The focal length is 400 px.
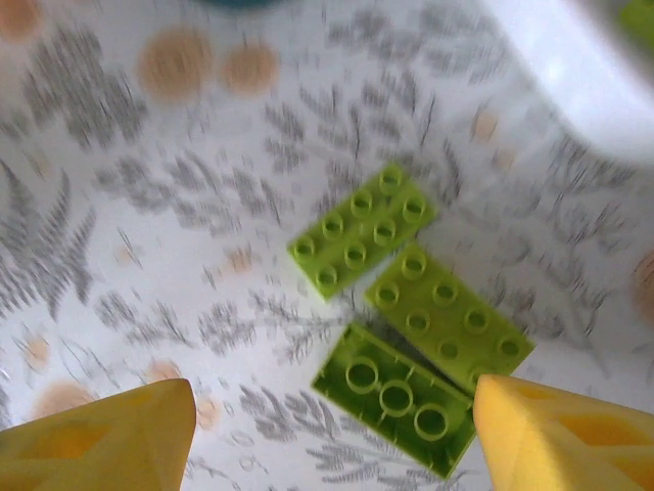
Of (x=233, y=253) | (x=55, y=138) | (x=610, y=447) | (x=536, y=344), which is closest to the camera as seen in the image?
(x=610, y=447)

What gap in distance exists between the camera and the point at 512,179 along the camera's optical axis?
0.178m

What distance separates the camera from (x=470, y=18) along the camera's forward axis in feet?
0.614

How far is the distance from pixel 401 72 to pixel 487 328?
12.4 centimetres

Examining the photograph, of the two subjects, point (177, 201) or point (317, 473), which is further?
point (177, 201)

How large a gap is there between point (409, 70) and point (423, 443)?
0.544ft

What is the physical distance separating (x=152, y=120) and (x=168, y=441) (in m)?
0.178

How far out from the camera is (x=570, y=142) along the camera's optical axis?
17.6cm

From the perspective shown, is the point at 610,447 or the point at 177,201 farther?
the point at 177,201

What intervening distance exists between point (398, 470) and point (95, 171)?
21.2 cm

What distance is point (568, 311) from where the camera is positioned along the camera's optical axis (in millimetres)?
170

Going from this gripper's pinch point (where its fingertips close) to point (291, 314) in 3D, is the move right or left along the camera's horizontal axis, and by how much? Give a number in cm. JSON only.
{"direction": "left", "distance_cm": 1.9}

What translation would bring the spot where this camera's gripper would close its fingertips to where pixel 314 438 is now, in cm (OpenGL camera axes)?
(-0.8, -5.3, -8.9)

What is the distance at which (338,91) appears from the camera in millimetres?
195

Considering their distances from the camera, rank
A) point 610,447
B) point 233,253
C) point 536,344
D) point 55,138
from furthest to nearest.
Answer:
point 55,138, point 233,253, point 536,344, point 610,447

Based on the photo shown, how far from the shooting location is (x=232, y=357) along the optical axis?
191 mm

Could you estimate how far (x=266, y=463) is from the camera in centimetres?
18.4

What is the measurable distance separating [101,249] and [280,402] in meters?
0.122

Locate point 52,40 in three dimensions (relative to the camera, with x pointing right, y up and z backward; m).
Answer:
(-0.157, 0.116, -0.224)

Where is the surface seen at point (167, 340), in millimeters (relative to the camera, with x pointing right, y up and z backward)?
(-81, -47, -197)

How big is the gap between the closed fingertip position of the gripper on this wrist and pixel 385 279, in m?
0.076

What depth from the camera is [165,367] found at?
19.6cm

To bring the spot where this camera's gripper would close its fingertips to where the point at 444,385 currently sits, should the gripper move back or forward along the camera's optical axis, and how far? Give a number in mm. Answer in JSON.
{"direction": "forward", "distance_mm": 61}

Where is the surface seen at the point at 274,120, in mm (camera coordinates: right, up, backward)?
(-28, 62, -198)

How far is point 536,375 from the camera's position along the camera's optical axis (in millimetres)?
169

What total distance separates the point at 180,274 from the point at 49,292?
0.076m

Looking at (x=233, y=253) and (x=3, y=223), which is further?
(x=3, y=223)
